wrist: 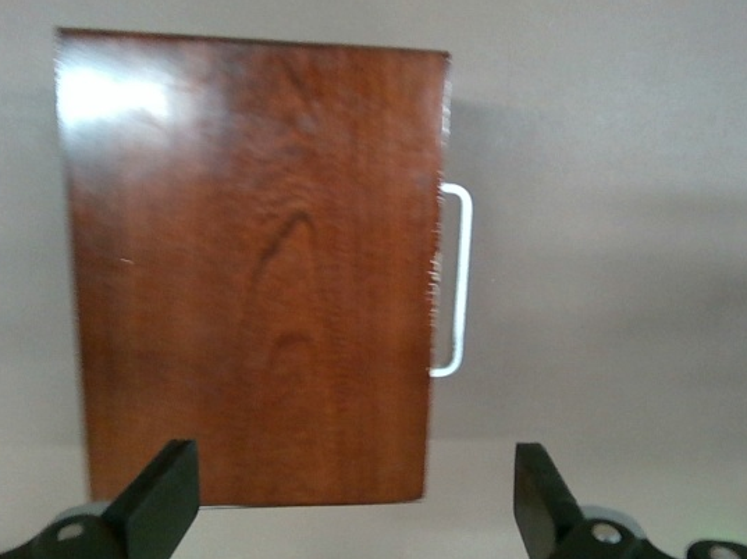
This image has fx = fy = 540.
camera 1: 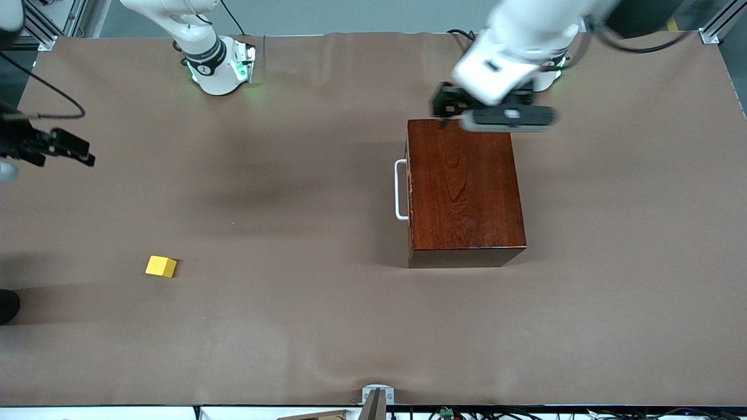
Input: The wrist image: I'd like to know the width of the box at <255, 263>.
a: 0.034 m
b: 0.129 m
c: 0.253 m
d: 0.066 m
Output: c
